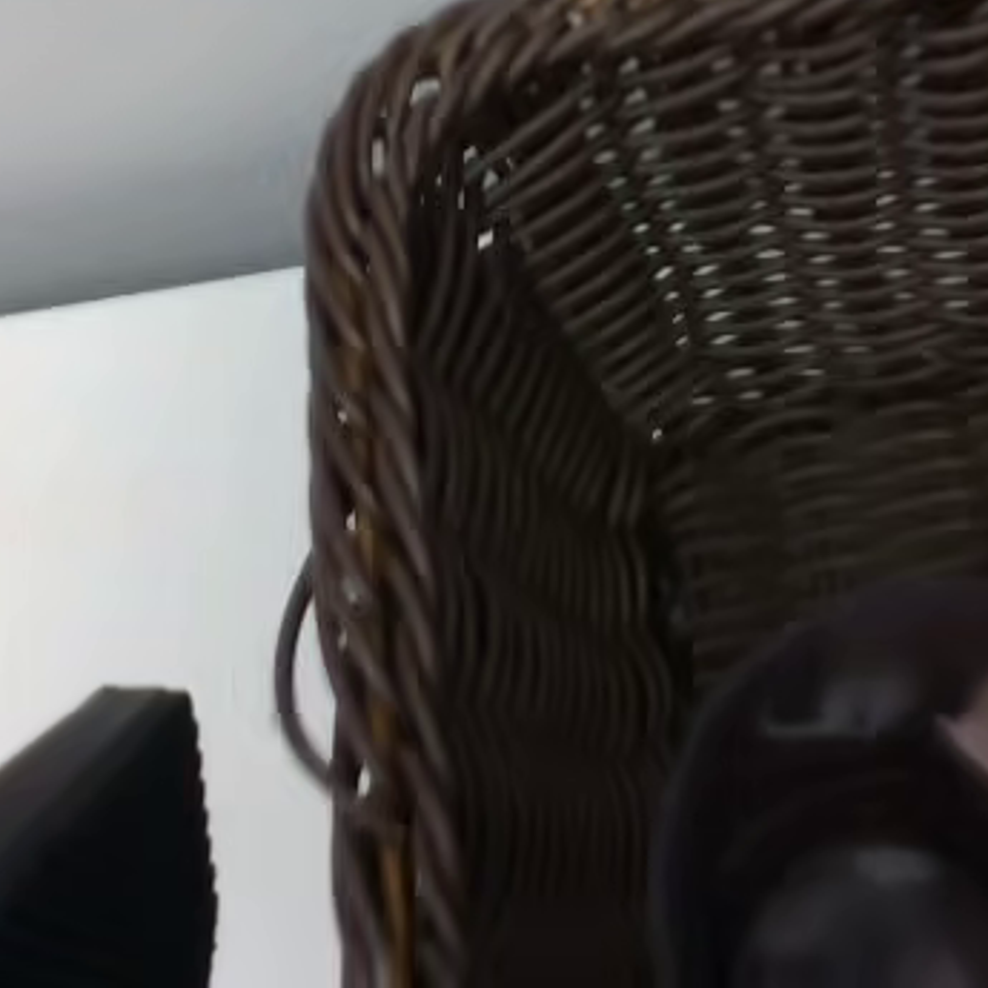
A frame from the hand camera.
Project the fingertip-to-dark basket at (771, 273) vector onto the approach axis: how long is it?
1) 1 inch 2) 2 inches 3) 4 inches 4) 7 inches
4) 7 inches
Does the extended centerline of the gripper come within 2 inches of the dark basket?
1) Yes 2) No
1) Yes
